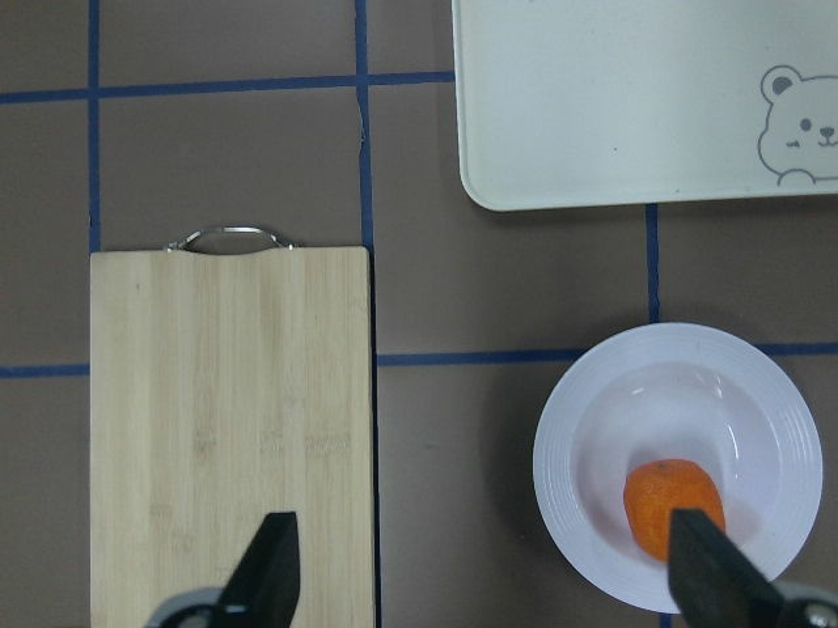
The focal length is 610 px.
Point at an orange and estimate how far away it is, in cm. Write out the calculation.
Location: (661, 487)
Opposite edges: (630, 524), (713, 483)
Apparent size = sqrt((713 - 630)**2 + (524 - 483)**2) = 93 px
Actual size ~ 7.2 cm
Distance from the camera = focal length * actual size / apparent size = 610 * 7.2 / 93 = 47.2 cm
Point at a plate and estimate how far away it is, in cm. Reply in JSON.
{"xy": [659, 391], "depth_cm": 50.0}
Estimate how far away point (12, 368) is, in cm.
55.1
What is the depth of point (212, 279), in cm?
53.5
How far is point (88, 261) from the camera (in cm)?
54.9
